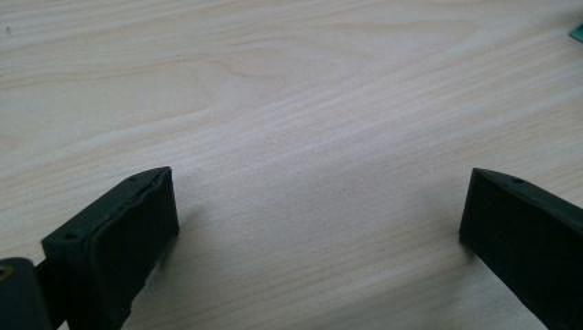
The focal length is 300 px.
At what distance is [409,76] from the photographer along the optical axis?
0.413 feet

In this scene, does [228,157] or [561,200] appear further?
[228,157]

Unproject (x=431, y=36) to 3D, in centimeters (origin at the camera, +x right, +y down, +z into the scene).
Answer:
(6.5, -5.9, 13.6)

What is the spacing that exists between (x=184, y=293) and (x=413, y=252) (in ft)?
0.24

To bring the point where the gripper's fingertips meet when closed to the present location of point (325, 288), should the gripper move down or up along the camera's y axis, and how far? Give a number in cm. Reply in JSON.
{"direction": "down", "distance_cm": 3.1}

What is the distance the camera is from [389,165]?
0.352 ft

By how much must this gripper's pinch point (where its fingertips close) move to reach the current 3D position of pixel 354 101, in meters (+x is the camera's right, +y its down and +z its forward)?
(0.015, -0.032, 0.008)

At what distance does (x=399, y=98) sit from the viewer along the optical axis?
12.1cm

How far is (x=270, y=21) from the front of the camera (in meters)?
0.14

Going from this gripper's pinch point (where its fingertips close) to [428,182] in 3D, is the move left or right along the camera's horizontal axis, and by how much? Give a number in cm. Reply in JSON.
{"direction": "right", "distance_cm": 3.8}

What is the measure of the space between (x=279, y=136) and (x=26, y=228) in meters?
0.09

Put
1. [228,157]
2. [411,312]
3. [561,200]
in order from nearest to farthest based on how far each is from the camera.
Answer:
[561,200] → [411,312] → [228,157]

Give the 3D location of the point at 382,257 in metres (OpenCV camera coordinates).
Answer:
(0.029, 0.029, 0.094)

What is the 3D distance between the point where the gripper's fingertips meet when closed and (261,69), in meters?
0.06

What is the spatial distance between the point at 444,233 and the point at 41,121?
0.15 meters

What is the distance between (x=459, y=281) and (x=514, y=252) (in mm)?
26

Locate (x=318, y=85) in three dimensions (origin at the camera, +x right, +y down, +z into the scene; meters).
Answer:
(0.012, -0.033, 0.124)

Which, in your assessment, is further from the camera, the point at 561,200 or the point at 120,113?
the point at 120,113

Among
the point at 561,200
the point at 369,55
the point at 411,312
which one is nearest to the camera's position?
the point at 561,200

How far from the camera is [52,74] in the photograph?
12.8 centimetres

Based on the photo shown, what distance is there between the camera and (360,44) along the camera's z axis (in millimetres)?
134

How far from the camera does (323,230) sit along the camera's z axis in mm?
98

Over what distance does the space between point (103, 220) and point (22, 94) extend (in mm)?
105

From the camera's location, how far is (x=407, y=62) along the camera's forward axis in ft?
0.42

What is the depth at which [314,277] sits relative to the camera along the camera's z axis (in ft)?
0.30

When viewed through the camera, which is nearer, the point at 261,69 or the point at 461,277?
the point at 461,277

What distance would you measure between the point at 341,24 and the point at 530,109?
8.7 centimetres
